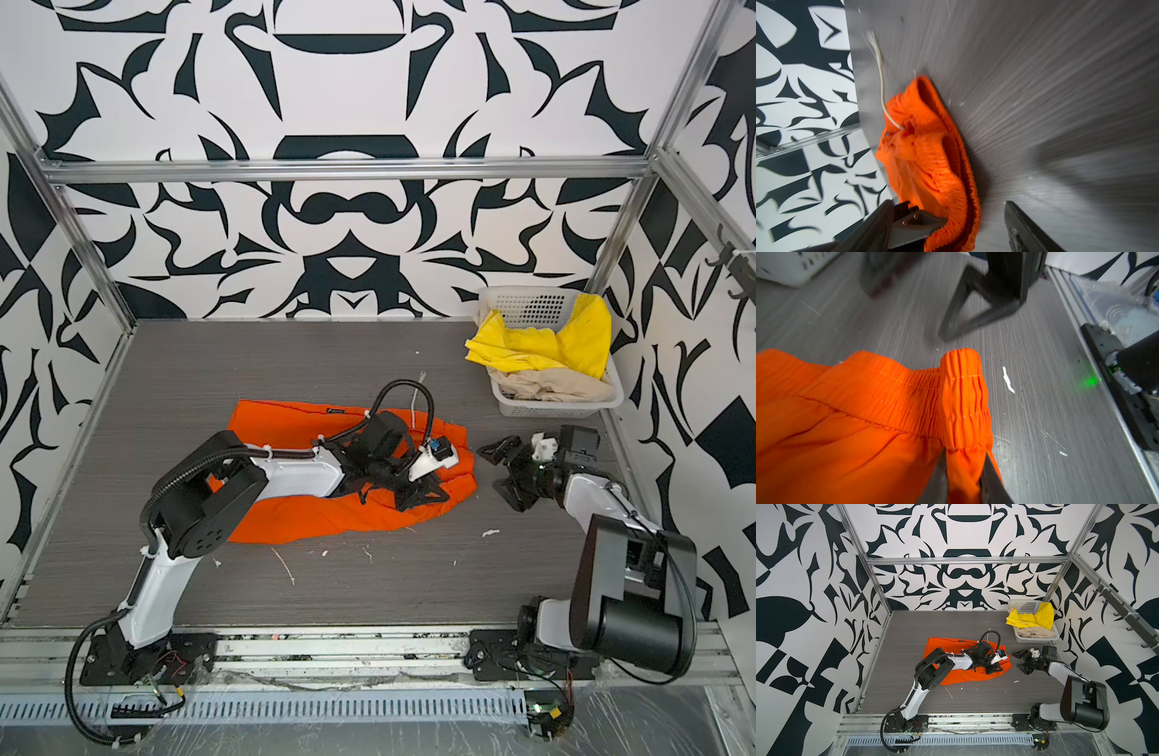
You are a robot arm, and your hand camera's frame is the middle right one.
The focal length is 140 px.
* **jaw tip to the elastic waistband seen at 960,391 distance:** 4.3 centimeters.
